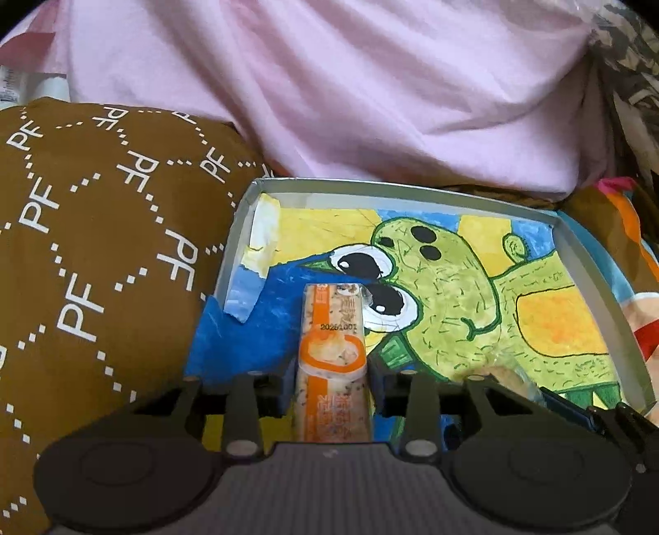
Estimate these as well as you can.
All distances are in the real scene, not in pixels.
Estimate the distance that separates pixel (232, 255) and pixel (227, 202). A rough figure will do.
2 in
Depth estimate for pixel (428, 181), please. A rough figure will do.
12 in
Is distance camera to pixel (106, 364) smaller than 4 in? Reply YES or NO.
NO
